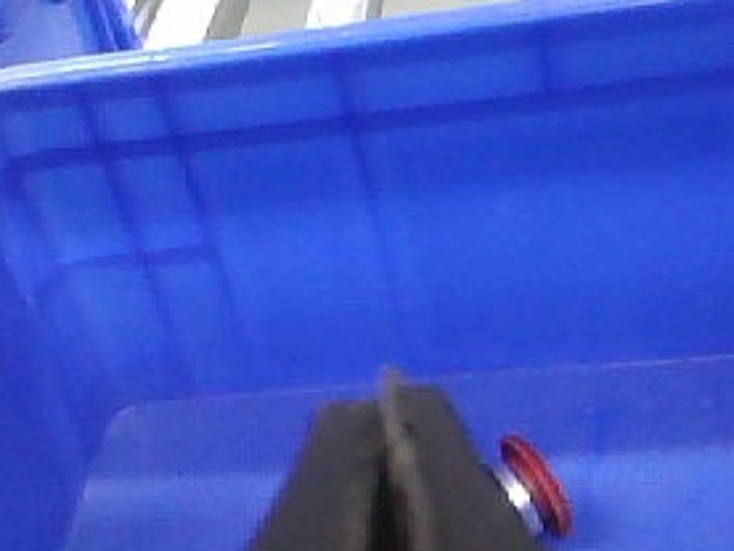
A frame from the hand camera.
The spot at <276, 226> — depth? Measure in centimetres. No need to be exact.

Maybe 49 cm.

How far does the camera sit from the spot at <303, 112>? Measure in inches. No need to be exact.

Somewhere near 18 in.

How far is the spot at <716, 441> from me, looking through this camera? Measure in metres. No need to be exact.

The camera is 0.48 m from the spot at <716, 441>.

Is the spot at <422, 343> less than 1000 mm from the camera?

yes

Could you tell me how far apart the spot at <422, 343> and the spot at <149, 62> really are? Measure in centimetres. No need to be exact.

Looks like 16 cm.

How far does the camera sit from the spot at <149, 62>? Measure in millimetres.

The camera is 448 mm from the spot at <149, 62>.

